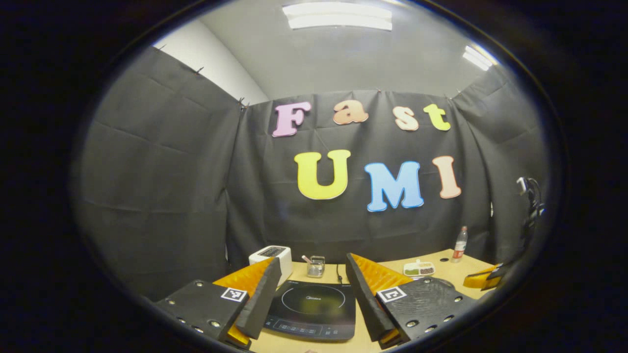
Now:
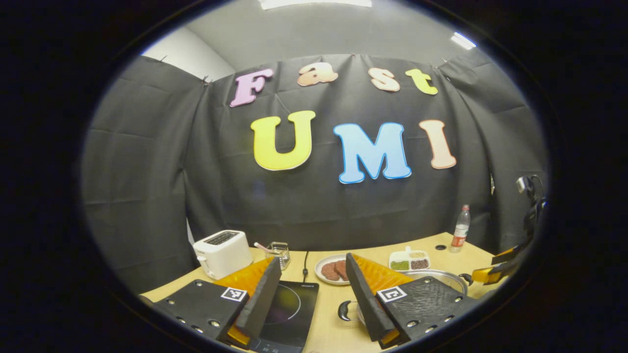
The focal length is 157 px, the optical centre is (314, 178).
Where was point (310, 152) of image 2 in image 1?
[346, 186]
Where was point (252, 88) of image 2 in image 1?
[292, 121]
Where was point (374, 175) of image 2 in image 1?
[394, 205]
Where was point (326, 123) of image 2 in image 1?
[358, 160]
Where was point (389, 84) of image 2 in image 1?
[410, 123]
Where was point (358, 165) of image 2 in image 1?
[383, 197]
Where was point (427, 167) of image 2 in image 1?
[436, 197]
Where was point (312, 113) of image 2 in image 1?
[347, 153]
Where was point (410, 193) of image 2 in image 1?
[422, 219]
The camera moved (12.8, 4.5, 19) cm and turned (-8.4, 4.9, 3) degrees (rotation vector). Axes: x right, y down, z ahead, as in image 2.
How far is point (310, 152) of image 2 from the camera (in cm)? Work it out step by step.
In image 1: (346, 186)
Lens distortion: small
Corrected for the turn = (346, 186) rotated by (8.4, -4.9, -3) degrees = (332, 162)
Parallax in x = 332 − 310 = 22 px
Pixels from centre = 332 − 314 = 18 px
Depth = (focal length × move right − pixels from centre × move ahead) ÷ parallax = (157 × 12.8 − 18 × 19) ÷ 22 = (2009.6 − 342) ÷ 22 = 1667.6 ÷ 22 = 75.8 cm
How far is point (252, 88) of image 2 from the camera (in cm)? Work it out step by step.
In image 1: (292, 121)
Lens distortion: too large to triangulate
Depth ≈ 86.9 cm
